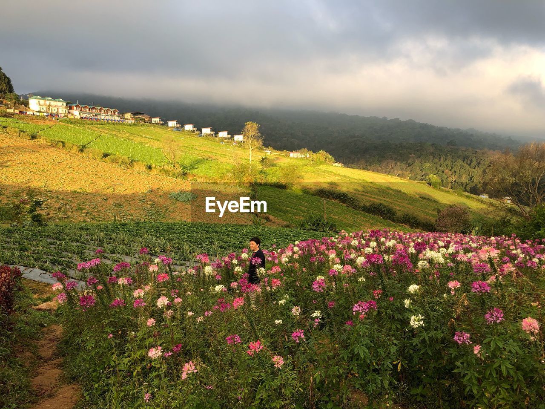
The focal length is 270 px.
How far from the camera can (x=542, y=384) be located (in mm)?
2457

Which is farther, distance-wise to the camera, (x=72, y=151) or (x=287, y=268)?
(x=72, y=151)

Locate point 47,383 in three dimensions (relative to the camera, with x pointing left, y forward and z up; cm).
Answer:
(336, 397, -267)

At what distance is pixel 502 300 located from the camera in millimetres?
2861

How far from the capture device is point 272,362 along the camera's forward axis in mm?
2941

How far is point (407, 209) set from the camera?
49938mm

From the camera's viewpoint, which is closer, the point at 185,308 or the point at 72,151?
the point at 185,308

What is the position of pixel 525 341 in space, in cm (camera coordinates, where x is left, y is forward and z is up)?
(-239, 252, -130)

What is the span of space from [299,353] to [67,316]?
358cm

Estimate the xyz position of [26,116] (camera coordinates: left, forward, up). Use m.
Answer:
(49.76, 53.75, 17.76)

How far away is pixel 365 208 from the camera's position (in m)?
46.2

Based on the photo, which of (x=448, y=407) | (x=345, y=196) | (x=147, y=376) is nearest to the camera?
(x=448, y=407)

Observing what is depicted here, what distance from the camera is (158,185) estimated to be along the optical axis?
31703 millimetres

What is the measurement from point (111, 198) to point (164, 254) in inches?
688

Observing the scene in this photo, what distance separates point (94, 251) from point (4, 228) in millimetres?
6168

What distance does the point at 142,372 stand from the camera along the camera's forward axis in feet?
12.2

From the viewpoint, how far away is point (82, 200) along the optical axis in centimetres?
2300

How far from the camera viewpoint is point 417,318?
9.38 ft

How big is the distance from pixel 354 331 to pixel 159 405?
94.0 inches

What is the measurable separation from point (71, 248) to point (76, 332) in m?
6.92

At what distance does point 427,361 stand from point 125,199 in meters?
27.4

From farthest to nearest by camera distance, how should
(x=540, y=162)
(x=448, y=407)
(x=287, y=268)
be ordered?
(x=540, y=162), (x=287, y=268), (x=448, y=407)

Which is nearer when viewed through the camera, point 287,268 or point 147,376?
point 147,376
